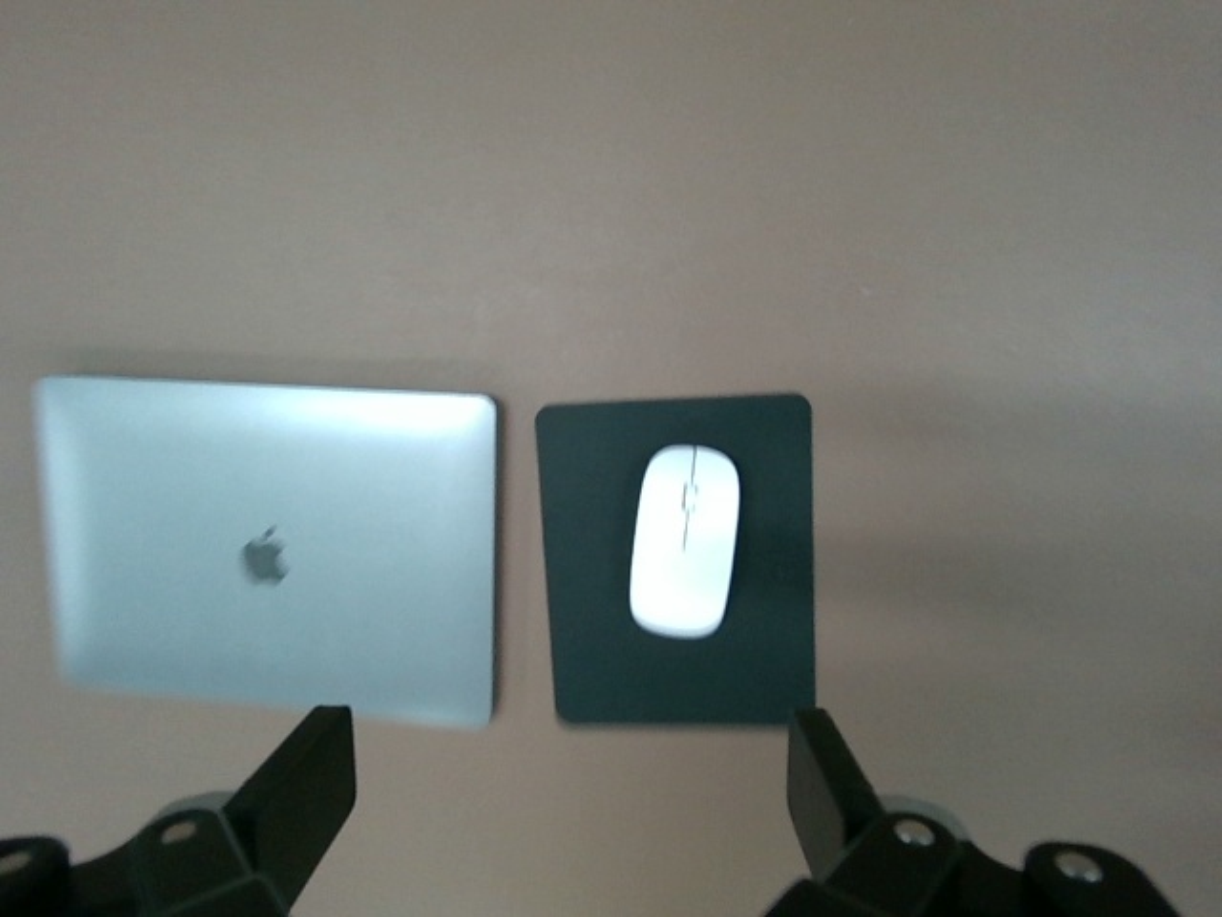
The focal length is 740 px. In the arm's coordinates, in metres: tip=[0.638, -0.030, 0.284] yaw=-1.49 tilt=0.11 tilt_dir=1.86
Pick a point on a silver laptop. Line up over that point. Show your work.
Silver laptop: at (281, 545)
Where the gripper would land: (649, 520)
Gap right in the picture ~ -0.234 m
Gap up in the picture ~ -0.018 m
Picture right, in the arm's axes = (cos(yaw), sin(yaw)) = (cos(-1.49), sin(-1.49)) = (0.081, -0.997)
Picture up, in the arm's axes = (-sin(yaw), cos(yaw)) = (0.997, 0.081)
Move = gap right * picture right + gap up * picture up = -0.234 * (0.081, -0.997) + (-0.018) * (0.997, 0.081) = (-0.037, 0.232) m
Target = tip + move = (0.638, -0.030) + (-0.037, 0.232) = (0.601, 0.202) m
Length of the move = sqrt((-0.037)**2 + 0.232**2) = 0.235 m
Already lined up (within 0.02 m)? 0.235 >= 0.02, so no
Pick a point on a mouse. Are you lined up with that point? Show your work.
Mouse: at (684, 535)
Where the gripper would land: (649, 520)
Gap right in the picture ~ 0.020 m
Gap up in the picture ~ -0.010 m
Picture right, in the arm's axes = (cos(yaw), sin(yaw)) = (cos(-1.49), sin(-1.49)) = (0.081, -0.997)
Picture up, in the arm's axes = (-sin(yaw), cos(yaw)) = (0.997, 0.081)
Move = gap right * picture right + gap up * picture up = 0.020 * (0.081, -0.997) + (-0.010) * (0.997, 0.081) = (-0.008, -0.021) m
Target = tip + move = (0.638, -0.030) + (-0.008, -0.021) = (0.630, -0.051) m
Length of the move = sqrt((-0.008)**2 + (-0.021)**2) = 0.022 m
Lined up (within 0.02 m)? 0.022 >= 0.02, so no
